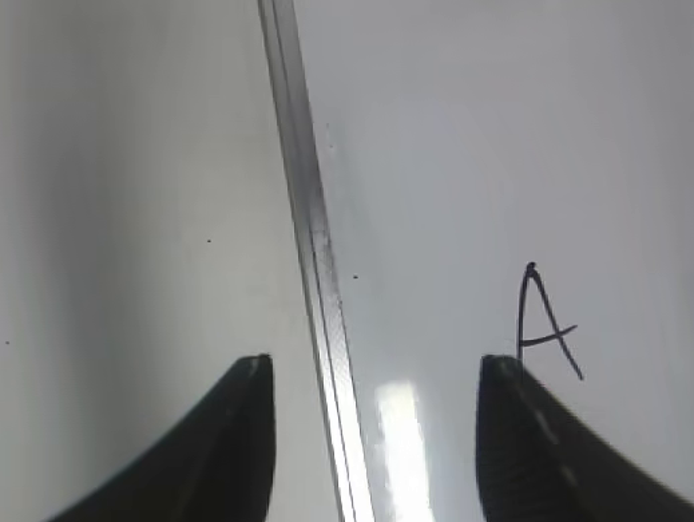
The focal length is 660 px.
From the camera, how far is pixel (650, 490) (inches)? Depth: 3.0 inches.
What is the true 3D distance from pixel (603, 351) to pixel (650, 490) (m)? Close to 0.329 meters.
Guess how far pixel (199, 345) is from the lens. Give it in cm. Depth: 36.9 centimeters.
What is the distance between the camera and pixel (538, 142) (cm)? I'd say 37.3 centimeters.
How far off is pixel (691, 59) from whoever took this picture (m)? About 0.378 meters from the camera.
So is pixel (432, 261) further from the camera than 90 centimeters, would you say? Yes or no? no
